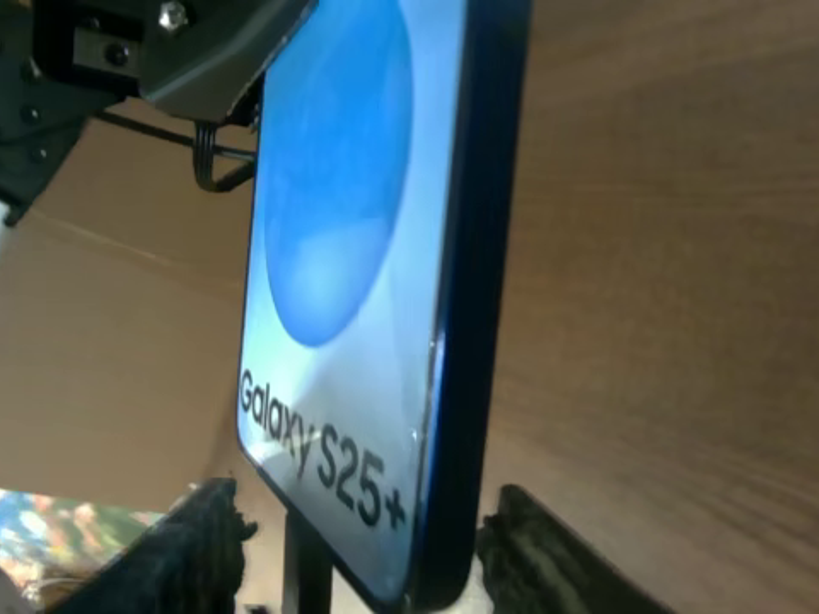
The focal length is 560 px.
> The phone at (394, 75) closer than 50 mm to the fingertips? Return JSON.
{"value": false}
